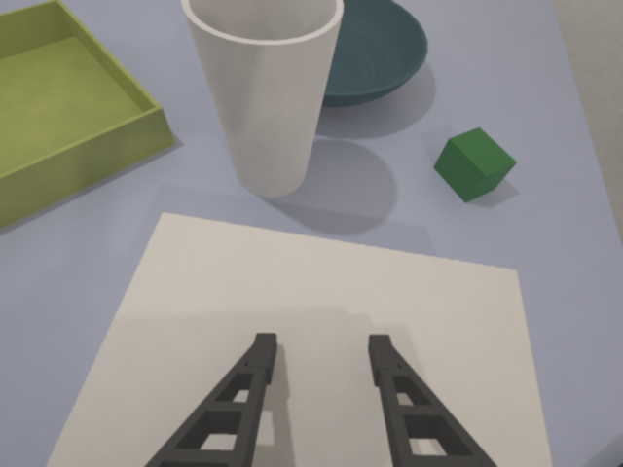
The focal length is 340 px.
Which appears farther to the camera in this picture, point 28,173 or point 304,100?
point 28,173

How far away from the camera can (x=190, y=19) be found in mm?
142

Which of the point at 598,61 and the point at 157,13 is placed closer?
the point at 157,13

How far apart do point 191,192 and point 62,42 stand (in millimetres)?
212

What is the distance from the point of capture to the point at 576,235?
24.2cm

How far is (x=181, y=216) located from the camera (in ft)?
0.515

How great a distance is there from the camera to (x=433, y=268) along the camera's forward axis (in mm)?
153

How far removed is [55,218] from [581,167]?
0.388 metres

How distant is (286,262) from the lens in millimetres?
149

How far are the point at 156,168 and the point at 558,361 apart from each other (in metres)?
0.282

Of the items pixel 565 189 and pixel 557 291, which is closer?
pixel 557 291

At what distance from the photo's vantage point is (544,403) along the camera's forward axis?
183 mm

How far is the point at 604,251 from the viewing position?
23.7 centimetres

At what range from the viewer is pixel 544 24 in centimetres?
39.3

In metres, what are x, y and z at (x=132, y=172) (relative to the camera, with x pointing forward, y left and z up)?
(0.242, 0.126, 0.043)

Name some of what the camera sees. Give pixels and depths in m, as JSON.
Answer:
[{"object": "cup", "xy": [266, 81], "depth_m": 0.152}, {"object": "box", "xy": [319, 353], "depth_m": 0.130}, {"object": "bowl", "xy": [373, 53], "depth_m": 0.324}, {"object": "block", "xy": [473, 163], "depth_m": 0.229}]

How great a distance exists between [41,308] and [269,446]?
0.157m

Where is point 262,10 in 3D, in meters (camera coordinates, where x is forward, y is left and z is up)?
(0.187, 0.027, 0.122)
